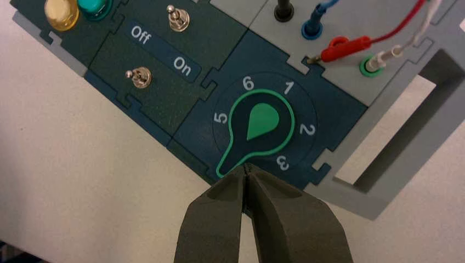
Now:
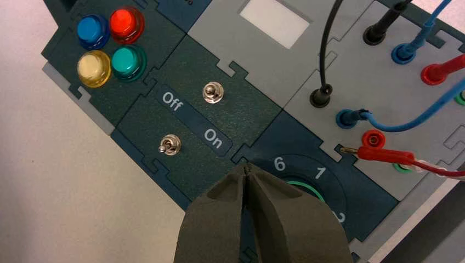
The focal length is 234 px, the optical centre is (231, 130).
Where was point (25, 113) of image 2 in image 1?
[10, 83]
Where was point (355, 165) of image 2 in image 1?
[323, 75]
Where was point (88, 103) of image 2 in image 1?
[59, 47]
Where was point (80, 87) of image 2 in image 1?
[50, 33]
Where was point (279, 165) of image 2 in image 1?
[248, 85]
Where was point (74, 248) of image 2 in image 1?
[68, 209]
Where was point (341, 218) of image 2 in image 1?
[312, 130]
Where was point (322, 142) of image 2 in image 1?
[288, 56]
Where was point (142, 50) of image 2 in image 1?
out of view
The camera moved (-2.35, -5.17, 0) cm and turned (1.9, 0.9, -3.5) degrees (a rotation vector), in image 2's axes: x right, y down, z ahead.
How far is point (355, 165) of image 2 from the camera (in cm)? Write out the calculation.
Same point in image 1: (323, 75)
Lens distortion: small
Corrected for the turn = (323, 75) rotated by (-1.9, -0.9, 3.5) degrees = (321, 89)
Disparity in y = 89 - 165 = -76 px
Pixels from centre = 89 - 130 = -41 px
Depth = (focal length * move down - pixels from centre * move ahead) / disparity = (234 * (-5.17) - (-41) * 0) / (-76) = (-1209.78 - 0) / (-76) = -1209.78 / (-76) = 15.9 cm
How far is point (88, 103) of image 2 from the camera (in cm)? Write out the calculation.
Same point in image 1: (59, 47)
Lens distortion: small
Corrected for the turn = (59, 47) rotated by (-1.9, -0.9, 3.5) degrees = (61, 44)
Disparity in y = 44 - 103 = -59 px
Pixels from centre = 44 - 130 = -86 px
Depth = (focal length * move down - pixels from centre * move ahead) / disparity = (234 * (-5.17) - (-86) * 0) / (-59) = (-1209.78 - 0) / (-59) = -1209.78 / (-59) = 20.5 cm
